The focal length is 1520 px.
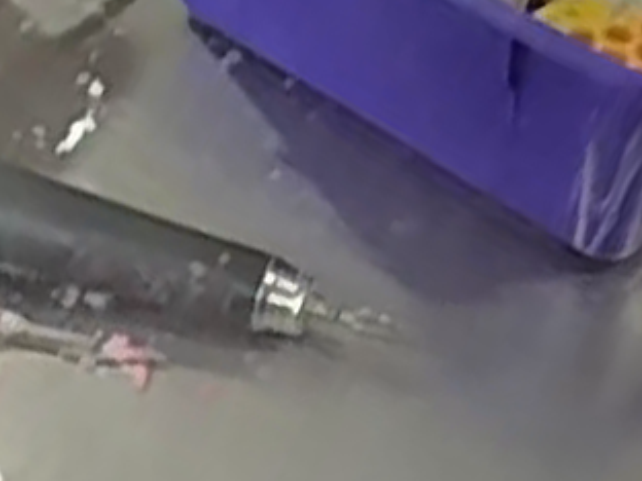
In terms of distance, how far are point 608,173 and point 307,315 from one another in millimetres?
75

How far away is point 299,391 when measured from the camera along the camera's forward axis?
0.347m

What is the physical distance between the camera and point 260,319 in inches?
13.79

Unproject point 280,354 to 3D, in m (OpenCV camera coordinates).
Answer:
(-0.009, 0.027, 0.353)

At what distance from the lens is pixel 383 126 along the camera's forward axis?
40.4 centimetres

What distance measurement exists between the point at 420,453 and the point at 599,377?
5.4cm

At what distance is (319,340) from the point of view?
1.162ft

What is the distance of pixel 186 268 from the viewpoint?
349 mm

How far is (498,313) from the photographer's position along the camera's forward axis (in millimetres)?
368

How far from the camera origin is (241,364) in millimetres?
352

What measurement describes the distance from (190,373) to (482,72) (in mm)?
98

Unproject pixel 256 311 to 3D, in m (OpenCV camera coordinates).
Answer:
(-0.015, 0.016, 0.350)

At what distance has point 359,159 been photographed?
405mm

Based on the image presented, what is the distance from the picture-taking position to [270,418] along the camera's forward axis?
343 mm

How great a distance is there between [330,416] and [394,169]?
85 millimetres

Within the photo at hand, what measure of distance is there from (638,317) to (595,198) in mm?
34

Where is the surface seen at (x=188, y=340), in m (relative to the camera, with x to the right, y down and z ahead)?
(-0.031, 0.023, 0.354)

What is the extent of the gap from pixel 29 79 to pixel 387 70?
10.7cm
